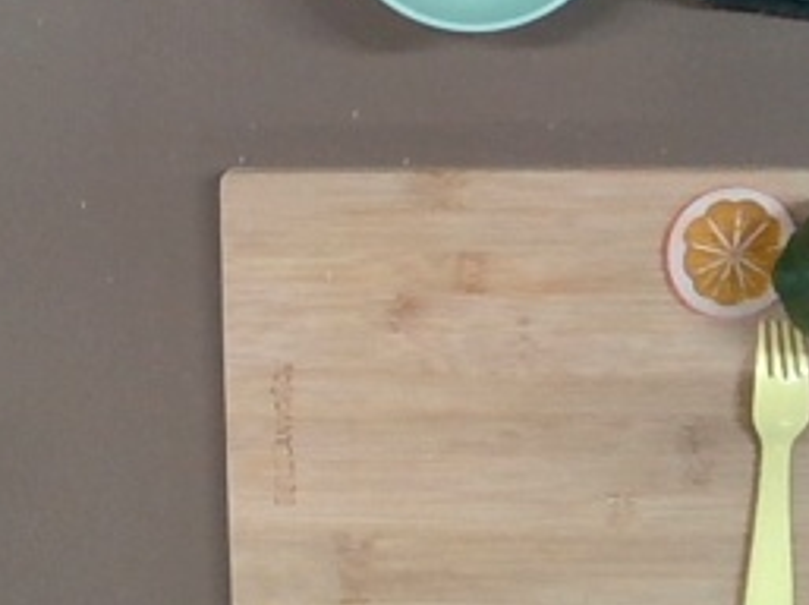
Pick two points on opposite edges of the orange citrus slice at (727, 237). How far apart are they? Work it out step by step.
Actual size ≈ 5.6 cm
Endpoints: (707, 314), (741, 190)
Size in pixels = sqrt((741 - 707)^2 + (314 - 190)^2) = 129 px
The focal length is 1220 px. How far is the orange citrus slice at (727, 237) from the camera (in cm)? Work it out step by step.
Depth = focal length * actual size / size in pixels = 1220 * 5.6 / 129 = 53.0 cm
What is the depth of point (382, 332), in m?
0.547
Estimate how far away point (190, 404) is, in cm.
57.2
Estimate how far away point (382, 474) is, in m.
0.559
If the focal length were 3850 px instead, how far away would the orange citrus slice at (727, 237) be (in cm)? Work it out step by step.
Depth = focal length * actual size / size in pixels = 3850 * 5.6 / 129 = 167.1 cm
